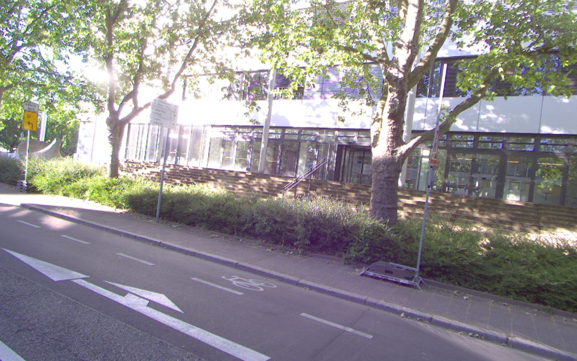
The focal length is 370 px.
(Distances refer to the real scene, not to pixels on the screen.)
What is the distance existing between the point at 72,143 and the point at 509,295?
200 feet

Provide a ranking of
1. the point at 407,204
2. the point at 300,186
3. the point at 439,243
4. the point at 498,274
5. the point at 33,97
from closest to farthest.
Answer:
the point at 498,274, the point at 439,243, the point at 407,204, the point at 300,186, the point at 33,97

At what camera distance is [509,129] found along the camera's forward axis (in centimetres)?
1846

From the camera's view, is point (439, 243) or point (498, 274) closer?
point (498, 274)

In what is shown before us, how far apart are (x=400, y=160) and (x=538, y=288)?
351cm

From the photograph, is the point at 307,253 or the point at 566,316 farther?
the point at 307,253

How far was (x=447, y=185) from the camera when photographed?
64.9 feet

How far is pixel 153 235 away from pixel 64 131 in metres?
54.7

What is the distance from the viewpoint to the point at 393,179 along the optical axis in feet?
28.4

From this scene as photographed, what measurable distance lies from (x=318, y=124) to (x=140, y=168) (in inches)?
459

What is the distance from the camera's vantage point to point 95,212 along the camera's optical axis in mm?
11743

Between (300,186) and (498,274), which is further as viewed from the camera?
(300,186)

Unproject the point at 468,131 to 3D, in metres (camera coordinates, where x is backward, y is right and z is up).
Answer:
(-19.26, 8.98, 2.36)

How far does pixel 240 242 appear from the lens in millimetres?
9534

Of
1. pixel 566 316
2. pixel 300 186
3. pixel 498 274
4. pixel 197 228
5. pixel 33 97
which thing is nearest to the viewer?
pixel 566 316

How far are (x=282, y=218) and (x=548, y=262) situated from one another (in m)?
5.72

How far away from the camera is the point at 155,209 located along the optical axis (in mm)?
11583

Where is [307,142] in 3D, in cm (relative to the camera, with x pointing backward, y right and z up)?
(-2374, 117, 231)

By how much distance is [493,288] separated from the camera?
23.5 ft

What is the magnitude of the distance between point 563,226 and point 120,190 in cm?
1508

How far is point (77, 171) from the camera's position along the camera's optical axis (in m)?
14.8

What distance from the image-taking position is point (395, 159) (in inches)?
342

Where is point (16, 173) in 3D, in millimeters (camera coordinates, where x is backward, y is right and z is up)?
(-15705, -11885, 304)
